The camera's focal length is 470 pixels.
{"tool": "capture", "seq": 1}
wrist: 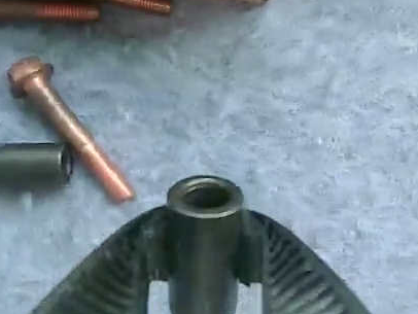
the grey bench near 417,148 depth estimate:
0.209m
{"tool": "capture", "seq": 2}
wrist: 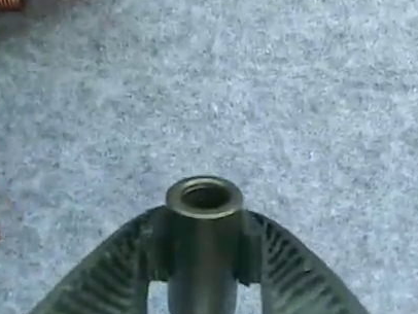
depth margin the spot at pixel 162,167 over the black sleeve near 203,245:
0.076m
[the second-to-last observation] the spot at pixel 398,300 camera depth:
0.202m
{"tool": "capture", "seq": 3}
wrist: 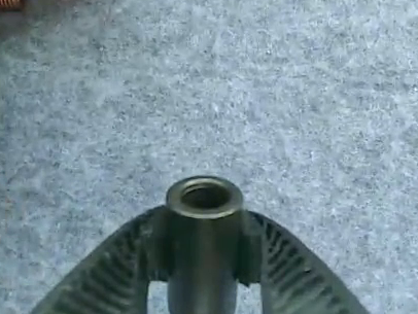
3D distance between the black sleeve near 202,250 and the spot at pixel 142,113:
0.091m
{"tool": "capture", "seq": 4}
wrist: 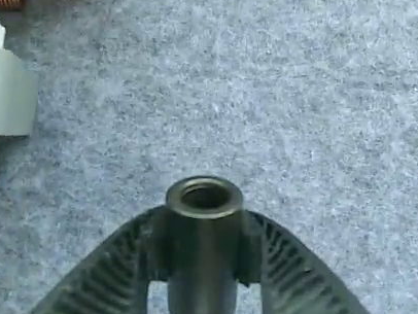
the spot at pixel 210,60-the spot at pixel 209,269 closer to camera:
the spot at pixel 209,269
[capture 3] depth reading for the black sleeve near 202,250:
0.111m
